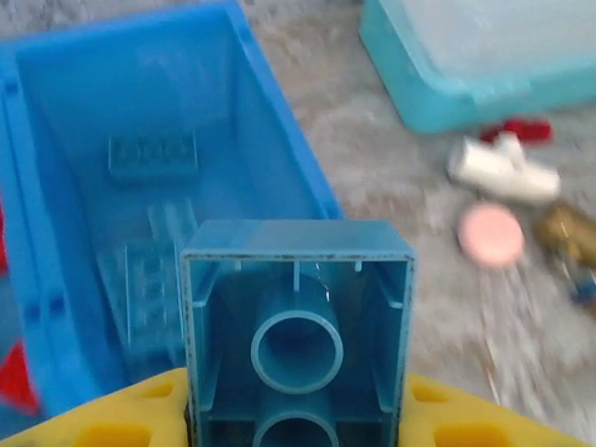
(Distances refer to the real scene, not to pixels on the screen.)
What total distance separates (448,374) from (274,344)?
296 mm

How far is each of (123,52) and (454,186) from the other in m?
0.276

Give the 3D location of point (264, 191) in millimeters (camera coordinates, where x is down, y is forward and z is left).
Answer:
(-23, 353, 24)

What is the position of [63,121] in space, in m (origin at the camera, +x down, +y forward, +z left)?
(-0.072, 0.339, 0.165)

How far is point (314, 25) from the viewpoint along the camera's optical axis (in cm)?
47.9

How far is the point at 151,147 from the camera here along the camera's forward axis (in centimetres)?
36.7

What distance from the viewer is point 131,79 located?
0.334 meters

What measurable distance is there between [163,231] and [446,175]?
0.775 ft

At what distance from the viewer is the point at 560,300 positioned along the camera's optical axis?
379 millimetres

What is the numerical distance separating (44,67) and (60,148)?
66 mm

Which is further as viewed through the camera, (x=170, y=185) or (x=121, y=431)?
(x=170, y=185)

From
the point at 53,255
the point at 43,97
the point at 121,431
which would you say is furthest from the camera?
the point at 43,97

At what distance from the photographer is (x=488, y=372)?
1.141ft

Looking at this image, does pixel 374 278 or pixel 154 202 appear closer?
pixel 374 278

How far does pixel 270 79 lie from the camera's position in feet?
0.975

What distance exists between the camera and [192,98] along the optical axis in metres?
0.373

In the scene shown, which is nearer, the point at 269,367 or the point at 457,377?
the point at 269,367

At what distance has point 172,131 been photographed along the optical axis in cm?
39.6

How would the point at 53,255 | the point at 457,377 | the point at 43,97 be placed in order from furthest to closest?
1. the point at 457,377
2. the point at 43,97
3. the point at 53,255

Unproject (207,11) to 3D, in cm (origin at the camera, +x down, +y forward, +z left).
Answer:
(-13.6, 31.3, 5.8)

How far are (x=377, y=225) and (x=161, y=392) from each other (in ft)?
0.152

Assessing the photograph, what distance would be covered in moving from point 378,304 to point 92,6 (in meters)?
0.419

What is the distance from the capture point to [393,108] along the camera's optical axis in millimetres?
443
